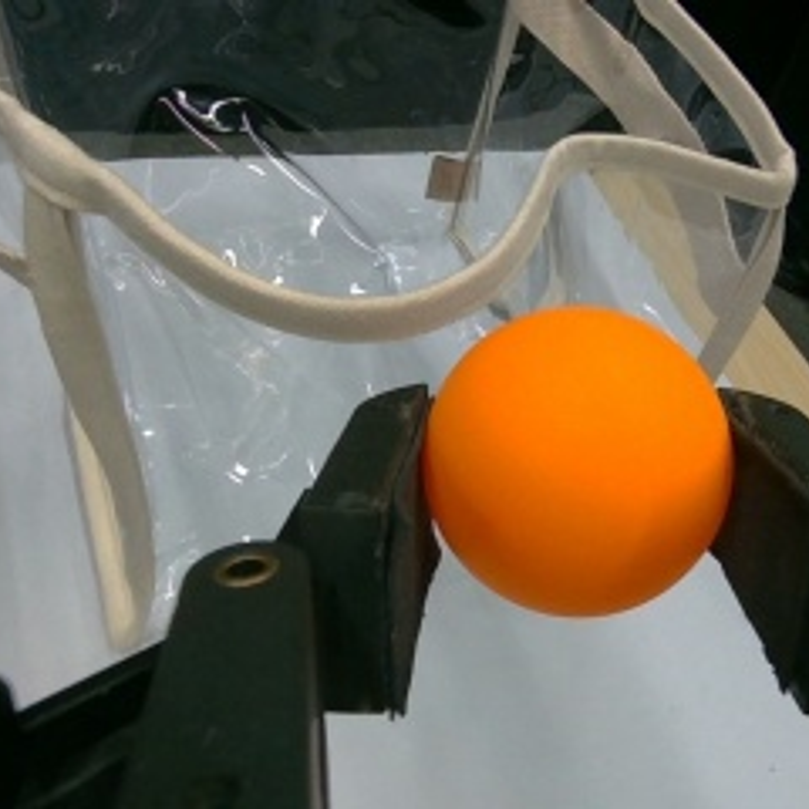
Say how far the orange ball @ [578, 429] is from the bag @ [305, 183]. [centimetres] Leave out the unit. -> 37.1
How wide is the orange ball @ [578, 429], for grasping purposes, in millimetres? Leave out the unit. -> 38
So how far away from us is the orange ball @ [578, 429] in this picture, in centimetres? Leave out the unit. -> 8.5
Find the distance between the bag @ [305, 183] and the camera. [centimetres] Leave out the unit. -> 41.1
